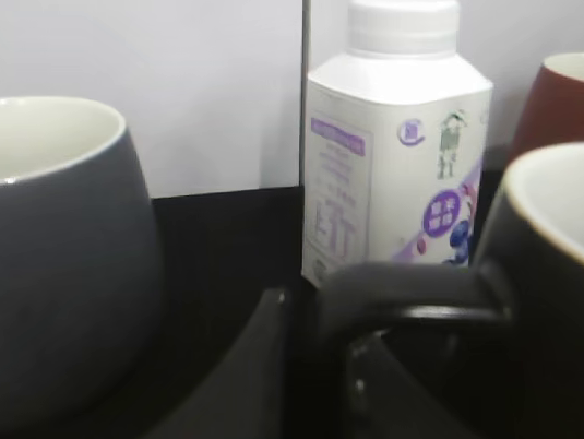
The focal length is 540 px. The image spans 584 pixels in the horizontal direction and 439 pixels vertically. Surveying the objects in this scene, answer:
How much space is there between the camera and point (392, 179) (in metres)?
0.182

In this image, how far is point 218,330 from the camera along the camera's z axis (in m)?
0.208

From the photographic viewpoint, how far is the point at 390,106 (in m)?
0.173

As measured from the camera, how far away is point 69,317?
0.497 ft

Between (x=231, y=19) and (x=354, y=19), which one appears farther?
(x=231, y=19)

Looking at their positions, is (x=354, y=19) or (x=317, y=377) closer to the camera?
(x=317, y=377)

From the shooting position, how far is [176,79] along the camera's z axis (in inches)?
10.97

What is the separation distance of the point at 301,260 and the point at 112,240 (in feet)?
0.358

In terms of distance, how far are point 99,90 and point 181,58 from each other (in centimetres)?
4.4

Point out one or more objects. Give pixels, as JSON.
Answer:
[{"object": "cup", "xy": [573, 301]}]

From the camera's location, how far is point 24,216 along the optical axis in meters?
0.134

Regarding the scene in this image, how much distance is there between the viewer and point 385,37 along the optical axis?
0.178m

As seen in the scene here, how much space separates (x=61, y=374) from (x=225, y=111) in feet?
0.568

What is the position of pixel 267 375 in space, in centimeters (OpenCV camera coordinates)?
(-0.3, 2.1, 7.6)

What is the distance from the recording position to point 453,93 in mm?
180

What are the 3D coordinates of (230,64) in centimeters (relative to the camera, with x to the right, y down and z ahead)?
(-3.3, -8.3, 28.3)

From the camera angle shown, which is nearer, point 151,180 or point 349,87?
point 349,87

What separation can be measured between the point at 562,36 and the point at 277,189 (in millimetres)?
204
